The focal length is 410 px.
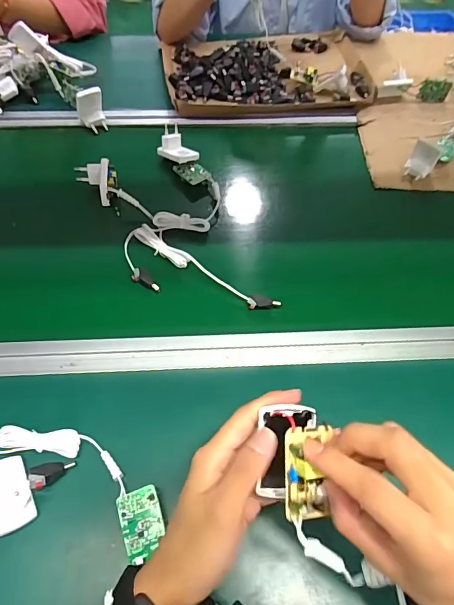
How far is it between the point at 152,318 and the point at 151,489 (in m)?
0.68

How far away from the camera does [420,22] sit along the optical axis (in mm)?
1622

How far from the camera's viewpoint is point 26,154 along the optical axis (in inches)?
35.44

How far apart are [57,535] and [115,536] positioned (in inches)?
2.04

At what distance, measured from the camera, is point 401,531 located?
0.21 metres

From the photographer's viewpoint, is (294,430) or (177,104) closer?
(294,430)

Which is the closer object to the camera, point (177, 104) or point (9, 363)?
point (9, 363)

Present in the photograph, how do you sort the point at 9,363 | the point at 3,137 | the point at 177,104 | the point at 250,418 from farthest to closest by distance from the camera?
1. the point at 3,137
2. the point at 177,104
3. the point at 9,363
4. the point at 250,418

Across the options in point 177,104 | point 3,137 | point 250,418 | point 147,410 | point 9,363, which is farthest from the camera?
point 3,137

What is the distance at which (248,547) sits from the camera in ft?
1.16

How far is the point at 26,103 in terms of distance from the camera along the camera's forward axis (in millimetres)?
713

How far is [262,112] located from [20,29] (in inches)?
16.83

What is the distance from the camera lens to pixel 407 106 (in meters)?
0.75

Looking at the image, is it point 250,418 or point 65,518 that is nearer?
point 250,418

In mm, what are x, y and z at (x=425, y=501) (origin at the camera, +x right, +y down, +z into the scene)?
(105, 105, 218)

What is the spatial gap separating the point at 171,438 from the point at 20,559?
157mm

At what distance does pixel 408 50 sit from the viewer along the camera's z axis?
0.89 m

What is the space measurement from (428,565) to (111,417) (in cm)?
29.2

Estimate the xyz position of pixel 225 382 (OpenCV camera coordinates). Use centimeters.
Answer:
(-0.2, 8.4, 43.5)

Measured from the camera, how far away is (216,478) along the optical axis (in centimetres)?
26.0

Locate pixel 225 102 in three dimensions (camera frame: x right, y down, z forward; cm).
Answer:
(-0.2, -34.8, 72.0)

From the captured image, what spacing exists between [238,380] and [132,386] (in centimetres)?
11.0

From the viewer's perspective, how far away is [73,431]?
0.40 meters
